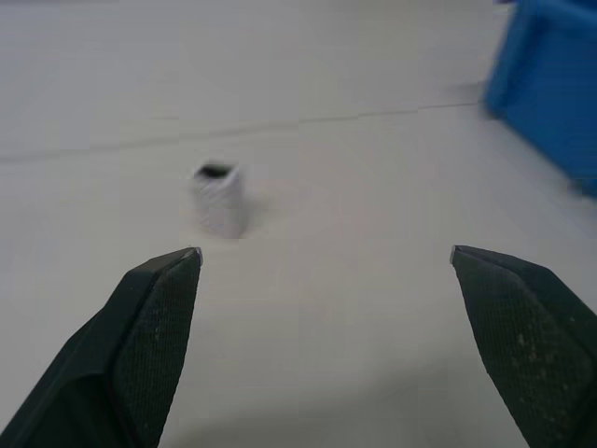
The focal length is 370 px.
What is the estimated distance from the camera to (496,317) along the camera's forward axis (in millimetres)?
79

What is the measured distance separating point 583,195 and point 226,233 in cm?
22.3

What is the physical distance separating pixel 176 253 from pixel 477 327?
0.08 m

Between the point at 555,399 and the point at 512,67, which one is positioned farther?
the point at 512,67

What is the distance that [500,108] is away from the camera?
0.28 m

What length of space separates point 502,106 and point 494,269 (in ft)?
0.81

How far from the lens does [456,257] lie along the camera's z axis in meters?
0.10

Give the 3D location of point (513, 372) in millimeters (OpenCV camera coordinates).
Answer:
(44, 30, 73)

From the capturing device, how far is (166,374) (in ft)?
0.25

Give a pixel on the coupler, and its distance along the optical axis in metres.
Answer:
(219, 198), 0.165 metres

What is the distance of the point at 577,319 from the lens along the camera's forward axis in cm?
6.3

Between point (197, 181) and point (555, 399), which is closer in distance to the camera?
point (555, 399)

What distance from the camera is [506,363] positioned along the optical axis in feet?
0.25

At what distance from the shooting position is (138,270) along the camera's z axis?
0.08 metres

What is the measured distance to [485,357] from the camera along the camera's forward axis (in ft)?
0.28

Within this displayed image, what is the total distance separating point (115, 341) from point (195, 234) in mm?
129

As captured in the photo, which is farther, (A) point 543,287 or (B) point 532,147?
(B) point 532,147

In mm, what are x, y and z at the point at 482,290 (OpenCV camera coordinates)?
(44, 16, 86)
